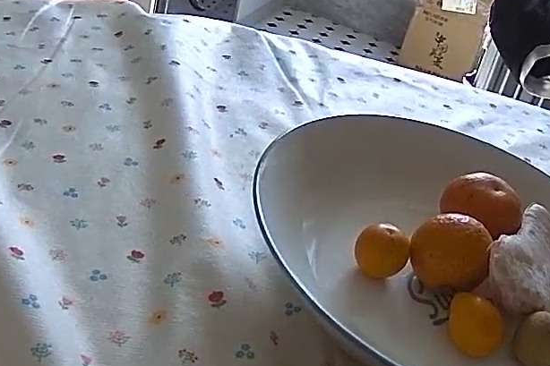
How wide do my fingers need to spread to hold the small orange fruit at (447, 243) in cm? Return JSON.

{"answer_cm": 3.5}

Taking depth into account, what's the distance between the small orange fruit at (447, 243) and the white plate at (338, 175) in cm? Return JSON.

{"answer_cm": 7.5}

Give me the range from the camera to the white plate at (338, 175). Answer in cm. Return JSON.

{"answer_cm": 34.0}

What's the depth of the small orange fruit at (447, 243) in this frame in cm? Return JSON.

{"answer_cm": 29.1}

